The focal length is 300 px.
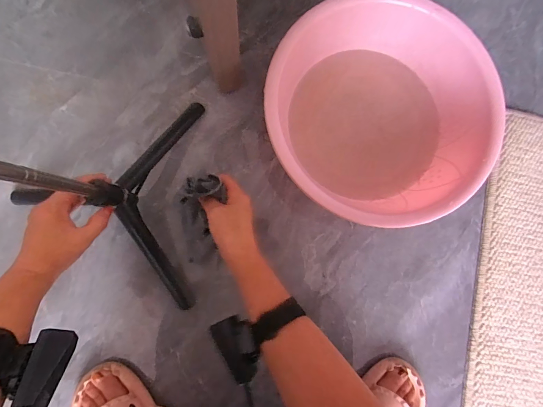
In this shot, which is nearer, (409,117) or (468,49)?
(468,49)

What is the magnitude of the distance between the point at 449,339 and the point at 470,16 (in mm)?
662

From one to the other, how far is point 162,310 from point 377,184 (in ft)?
1.459

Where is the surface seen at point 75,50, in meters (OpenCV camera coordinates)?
(-0.361, -0.283, 0.546)

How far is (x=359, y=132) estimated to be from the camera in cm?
57.7

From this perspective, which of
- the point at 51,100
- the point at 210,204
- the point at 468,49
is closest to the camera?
the point at 210,204

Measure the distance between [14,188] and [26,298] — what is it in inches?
11.73

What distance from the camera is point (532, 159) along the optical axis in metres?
0.610

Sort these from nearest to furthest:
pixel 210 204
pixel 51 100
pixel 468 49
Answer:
pixel 210 204
pixel 468 49
pixel 51 100

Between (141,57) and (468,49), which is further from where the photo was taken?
(141,57)

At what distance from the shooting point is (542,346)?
1.908ft

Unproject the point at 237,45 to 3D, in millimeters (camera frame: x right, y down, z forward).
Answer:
(-66, -302, 570)

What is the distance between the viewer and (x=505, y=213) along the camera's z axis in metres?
0.590

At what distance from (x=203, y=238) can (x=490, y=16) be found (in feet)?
2.488

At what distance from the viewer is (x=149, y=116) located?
55.1cm

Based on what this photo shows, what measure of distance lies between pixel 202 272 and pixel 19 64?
1.645ft

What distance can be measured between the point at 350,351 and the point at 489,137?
1.374 feet

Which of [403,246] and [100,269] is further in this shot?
[403,246]

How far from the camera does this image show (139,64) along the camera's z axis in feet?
1.814

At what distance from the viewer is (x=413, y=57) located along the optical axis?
21.94 inches

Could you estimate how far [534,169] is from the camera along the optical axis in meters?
0.609

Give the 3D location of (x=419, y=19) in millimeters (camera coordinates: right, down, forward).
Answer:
(246, -309, 504)

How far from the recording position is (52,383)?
0.936 feet
